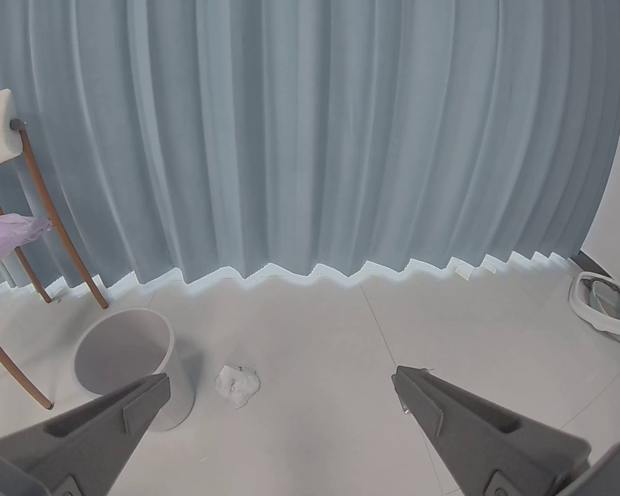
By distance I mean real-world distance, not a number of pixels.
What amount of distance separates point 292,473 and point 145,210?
87.5 cm

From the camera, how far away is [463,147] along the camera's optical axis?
711 mm

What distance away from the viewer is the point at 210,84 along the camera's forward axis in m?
0.585

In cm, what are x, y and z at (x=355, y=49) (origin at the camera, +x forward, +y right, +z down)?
(54.5, 12.9, -52.3)

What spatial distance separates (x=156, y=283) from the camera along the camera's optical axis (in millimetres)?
869

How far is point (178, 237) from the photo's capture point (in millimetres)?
731

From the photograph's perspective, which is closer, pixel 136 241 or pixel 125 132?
pixel 125 132

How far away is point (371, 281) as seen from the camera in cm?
94.0

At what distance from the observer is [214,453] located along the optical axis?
413mm

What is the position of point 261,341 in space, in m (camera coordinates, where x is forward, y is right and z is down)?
(0.690, -0.143, 0.277)

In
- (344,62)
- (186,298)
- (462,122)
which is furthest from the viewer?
(186,298)

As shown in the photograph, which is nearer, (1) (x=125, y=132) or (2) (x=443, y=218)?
(1) (x=125, y=132)

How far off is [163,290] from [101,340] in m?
0.437

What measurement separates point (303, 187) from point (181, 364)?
57.3 centimetres

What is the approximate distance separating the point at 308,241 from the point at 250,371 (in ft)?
1.465

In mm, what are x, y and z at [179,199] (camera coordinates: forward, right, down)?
(689, -401, -154)

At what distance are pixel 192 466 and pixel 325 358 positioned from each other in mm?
434

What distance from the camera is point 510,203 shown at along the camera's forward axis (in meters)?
0.823

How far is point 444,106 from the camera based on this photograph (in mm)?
645

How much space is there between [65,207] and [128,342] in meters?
0.539

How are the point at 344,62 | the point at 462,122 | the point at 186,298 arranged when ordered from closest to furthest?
the point at 344,62 → the point at 462,122 → the point at 186,298

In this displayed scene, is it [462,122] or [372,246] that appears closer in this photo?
[462,122]

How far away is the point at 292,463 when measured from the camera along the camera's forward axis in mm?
414
